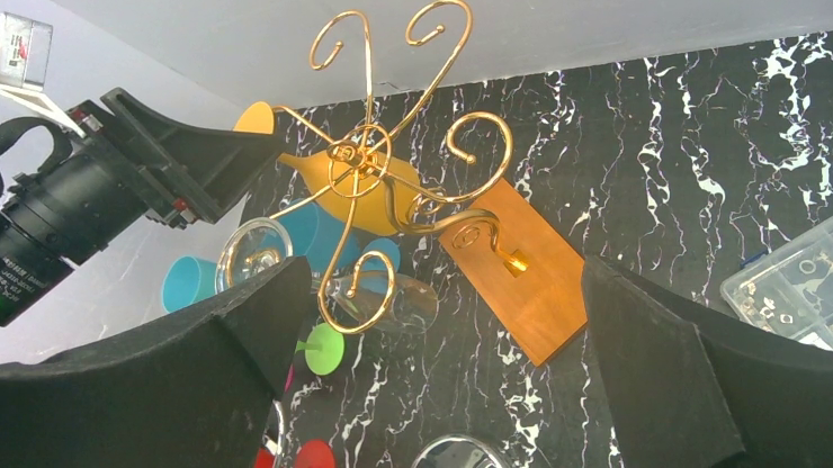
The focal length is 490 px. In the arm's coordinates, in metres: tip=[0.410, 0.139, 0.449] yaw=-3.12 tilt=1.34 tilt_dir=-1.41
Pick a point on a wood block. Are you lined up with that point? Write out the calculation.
Wood block: pixel (535, 299)
Where the gripper would land if lowered straight down: (661, 373)
Offset right in the image ≈ -0.119 m
Offset up in the image ≈ 0.086 m
Image right, in the arm's axes = (cos(yaw), sin(yaw)) = (cos(-3.12), sin(-3.12)) = (-1.000, -0.022)
Image up, in the arm's axes = (-sin(yaw), cos(yaw)) = (0.022, -1.000)
Move = offset right × image right + offset up × image up = -0.119 × (-1.000, -0.022) + 0.086 × (0.022, -1.000) = (0.121, -0.083) m
New position = tip + move = (0.410, 0.139) + (0.121, -0.083) = (0.531, 0.056) m
Distance to move = √(0.121² + (-0.083)²) = 0.147 m
Lined up (within 0.02 m)? 0.147 ≥ 0.02, so no
